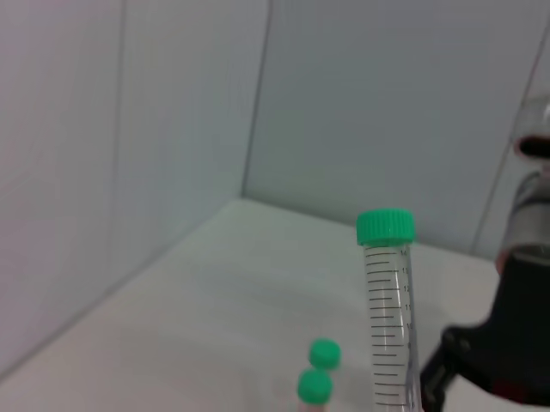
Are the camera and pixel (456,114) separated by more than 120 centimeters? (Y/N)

N

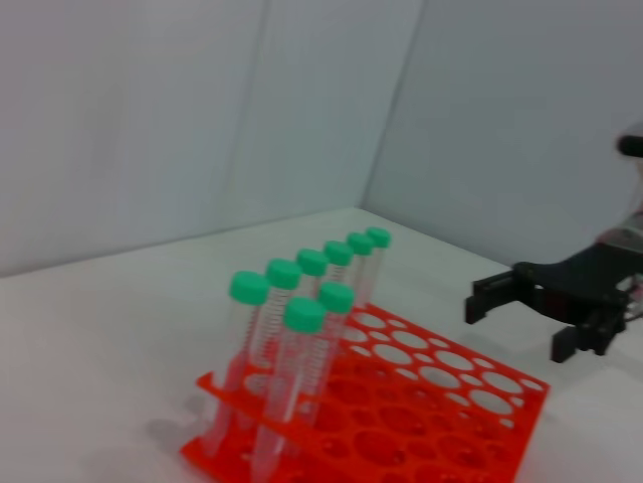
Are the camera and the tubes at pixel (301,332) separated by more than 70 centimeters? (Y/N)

N

